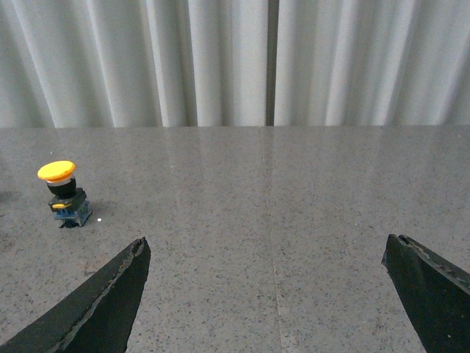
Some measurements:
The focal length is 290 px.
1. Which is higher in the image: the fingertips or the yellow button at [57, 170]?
the yellow button at [57, 170]
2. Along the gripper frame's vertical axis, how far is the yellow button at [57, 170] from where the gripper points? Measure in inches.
down: 3.4
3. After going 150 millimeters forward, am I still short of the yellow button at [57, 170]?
yes
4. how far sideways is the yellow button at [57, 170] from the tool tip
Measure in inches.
left: 8.3
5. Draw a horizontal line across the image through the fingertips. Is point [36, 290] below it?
yes
